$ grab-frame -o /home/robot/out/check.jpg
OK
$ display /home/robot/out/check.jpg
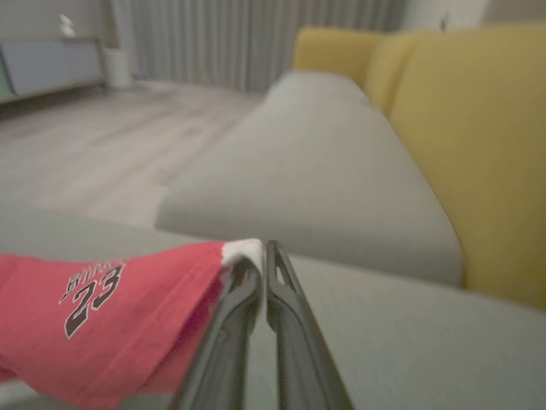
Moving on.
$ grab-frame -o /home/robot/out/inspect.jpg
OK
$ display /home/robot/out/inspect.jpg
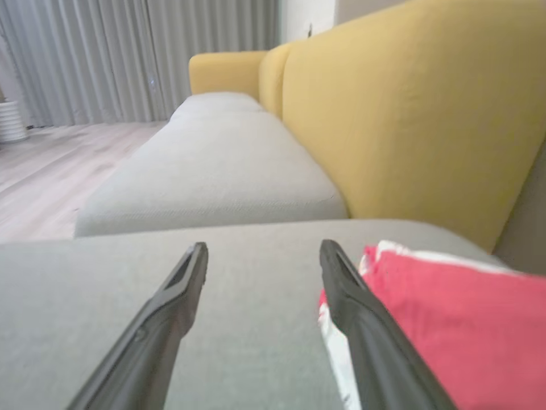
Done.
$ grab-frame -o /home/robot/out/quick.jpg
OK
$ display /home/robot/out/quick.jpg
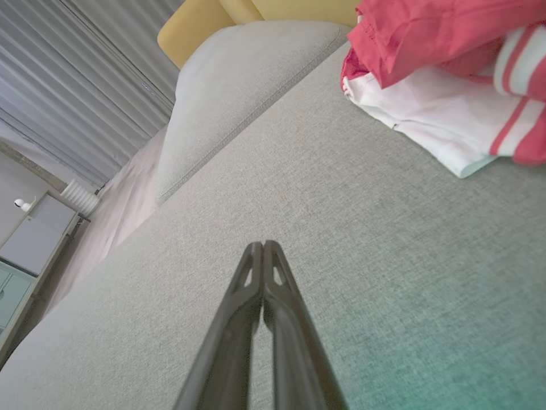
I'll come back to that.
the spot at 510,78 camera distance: 12 centimeters
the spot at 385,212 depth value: 15 centimeters
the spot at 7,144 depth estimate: 287 centimeters
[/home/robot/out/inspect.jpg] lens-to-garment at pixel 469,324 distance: 15 centimeters
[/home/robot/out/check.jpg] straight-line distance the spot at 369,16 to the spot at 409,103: 242 centimeters
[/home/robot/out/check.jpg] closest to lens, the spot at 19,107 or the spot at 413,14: the spot at 19,107
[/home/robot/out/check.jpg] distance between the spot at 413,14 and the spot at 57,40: 287 centimeters
